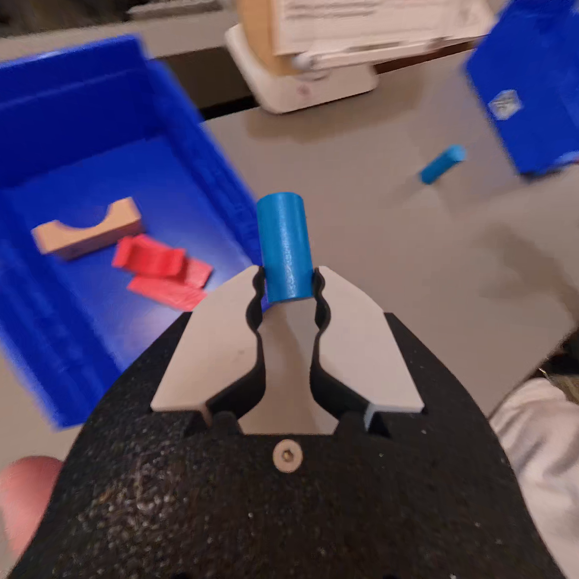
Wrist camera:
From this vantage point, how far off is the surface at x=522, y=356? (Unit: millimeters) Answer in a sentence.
In camera coordinates, the surface at x=522, y=356 has a depth of 395 mm.

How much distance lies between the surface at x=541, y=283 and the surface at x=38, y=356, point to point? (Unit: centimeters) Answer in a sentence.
The real-world distance between the surface at x=541, y=283 and the surface at x=38, y=356 is approximately 69.3 cm.

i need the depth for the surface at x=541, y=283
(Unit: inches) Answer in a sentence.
In camera coordinates, the surface at x=541, y=283 has a depth of 17.2 in.

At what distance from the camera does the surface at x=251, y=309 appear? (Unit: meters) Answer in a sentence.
The z-distance from the camera to the surface at x=251, y=309 is 0.097 m.

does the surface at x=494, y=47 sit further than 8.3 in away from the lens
Yes

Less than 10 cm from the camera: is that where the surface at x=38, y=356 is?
No

